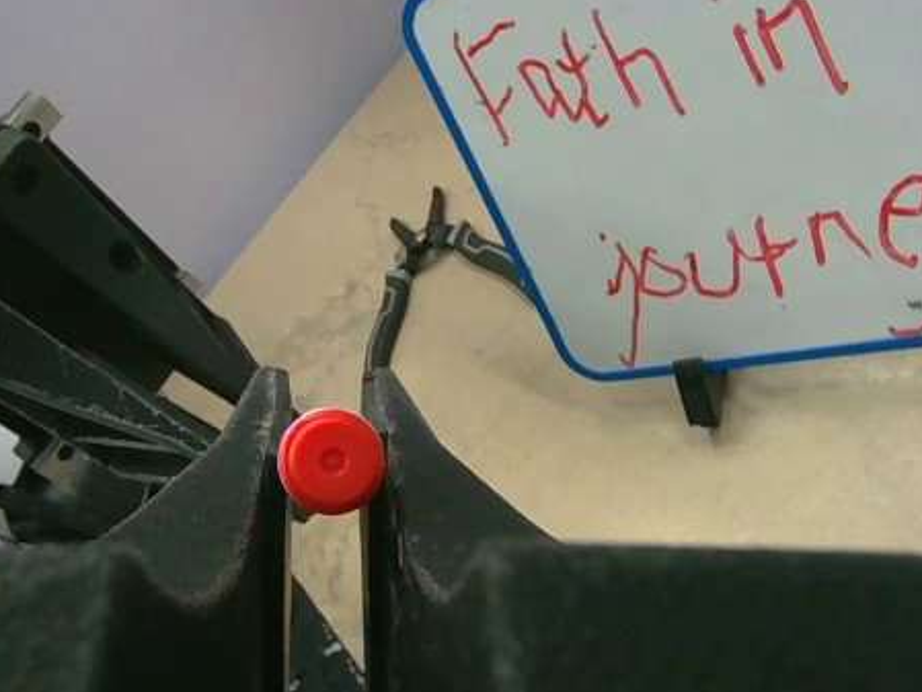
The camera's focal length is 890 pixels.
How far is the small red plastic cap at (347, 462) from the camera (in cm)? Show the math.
True size ≈ 1.0 cm
Endpoints: (278, 462), (385, 462)
Size in pixels = 385 - 278 = 107 px
Depth = focal length · true size / size in pixels = 890 · 1.0 / 107 = 8.3 cm
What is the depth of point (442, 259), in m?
0.621
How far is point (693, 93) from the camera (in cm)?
34.3
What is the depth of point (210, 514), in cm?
8.9
